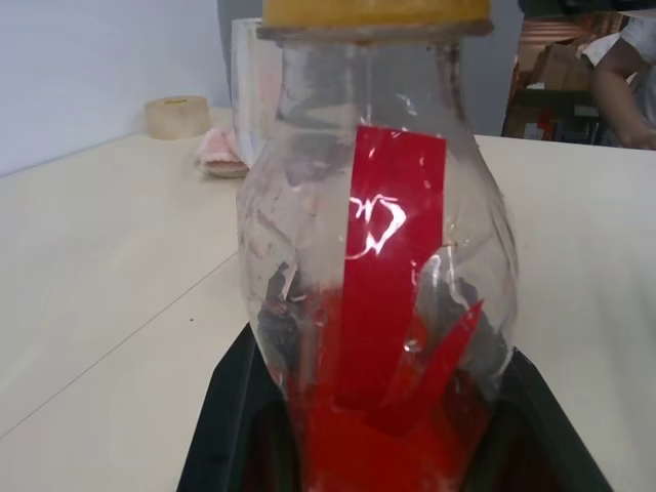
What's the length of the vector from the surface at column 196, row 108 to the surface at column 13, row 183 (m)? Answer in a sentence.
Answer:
Measured in 3D, the distance from the surface at column 196, row 108 to the surface at column 13, row 183 is 0.291 m.
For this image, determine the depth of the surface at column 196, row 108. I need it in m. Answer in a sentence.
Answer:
Seen from the camera, the surface at column 196, row 108 lies at a depth of 0.678 m.
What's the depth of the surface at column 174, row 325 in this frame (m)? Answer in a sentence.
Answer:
The surface at column 174, row 325 is at a depth of 0.272 m.
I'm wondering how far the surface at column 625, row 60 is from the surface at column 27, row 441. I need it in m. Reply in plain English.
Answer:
Straight-line distance, the surface at column 27, row 441 to the surface at column 625, row 60: 1.197 m.
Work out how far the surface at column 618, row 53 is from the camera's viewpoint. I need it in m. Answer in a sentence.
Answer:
The z-distance from the camera to the surface at column 618, row 53 is 0.902 m.
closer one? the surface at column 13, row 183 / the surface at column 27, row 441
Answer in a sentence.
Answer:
Of the two, the surface at column 13, row 183 and the surface at column 27, row 441, the one nearest the camera is the surface at column 27, row 441.
